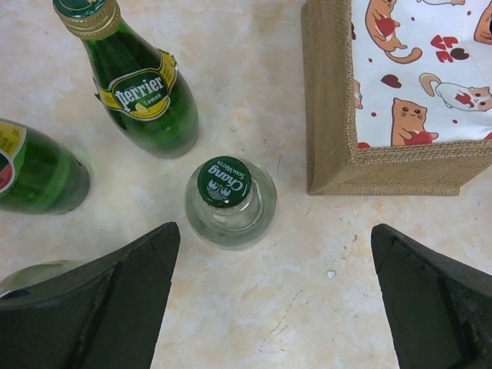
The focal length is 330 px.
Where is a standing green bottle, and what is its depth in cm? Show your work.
Location: (143, 100)
Edge pixels: (95, 81), (161, 49)
Size in pixels = sqrt((161 - 95)^2 + (81 - 49)^2) = 73 px
True size ≈ 4.8 cm
Depth = focal length * true size / size in pixels = 330 * 4.8 / 73 = 21.7 cm
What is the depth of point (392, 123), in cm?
22.4
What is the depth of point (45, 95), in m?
0.339
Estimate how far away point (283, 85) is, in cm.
35.9
